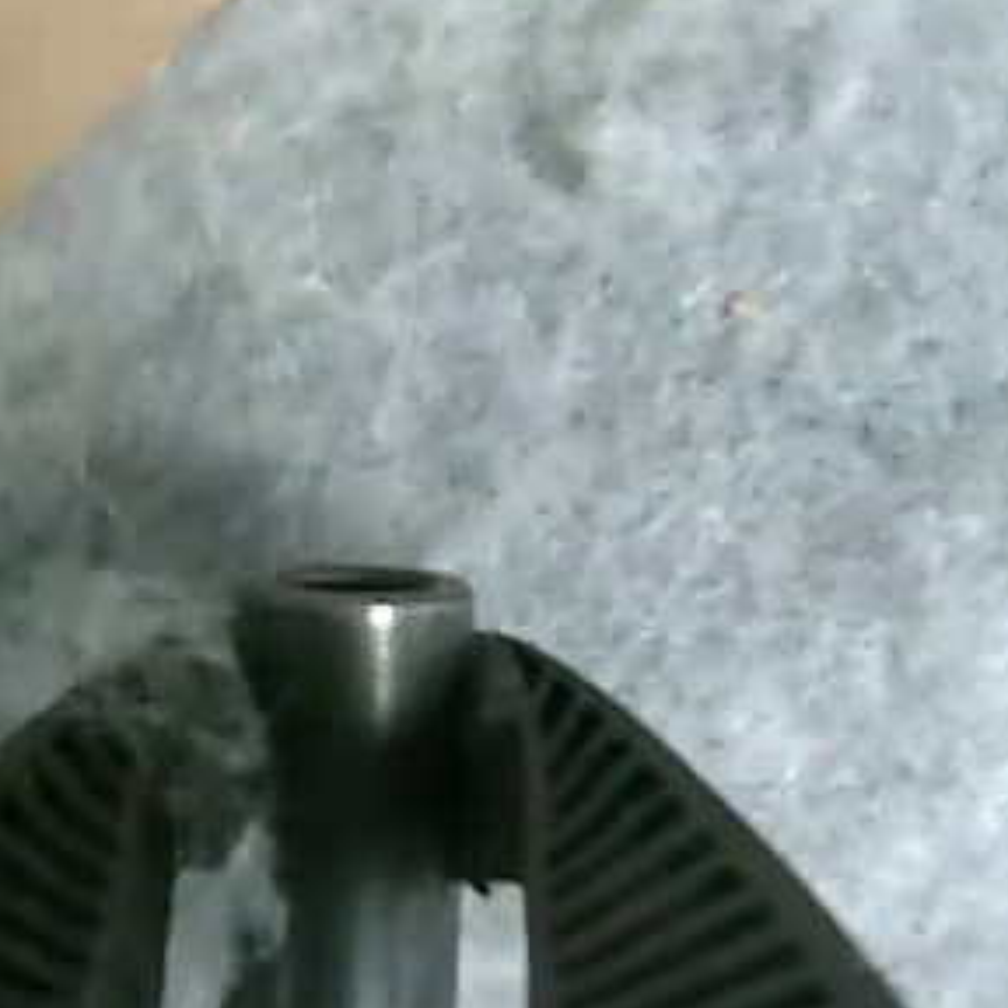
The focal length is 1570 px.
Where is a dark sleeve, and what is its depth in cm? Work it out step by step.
Position in the image: (355, 904)
Edge pixels: (266, 822), (472, 828)
Span in the image = √((472 − 266)² + (828 − 822)²) = 206 px
Real span ≈ 1.5 cm
Depth = focal length × real span ÷ span in the image = 1570 × 1.5 ÷ 206 = 11.4 cm
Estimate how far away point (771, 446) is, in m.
0.156
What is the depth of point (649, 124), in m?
0.161
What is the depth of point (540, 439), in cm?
15.8
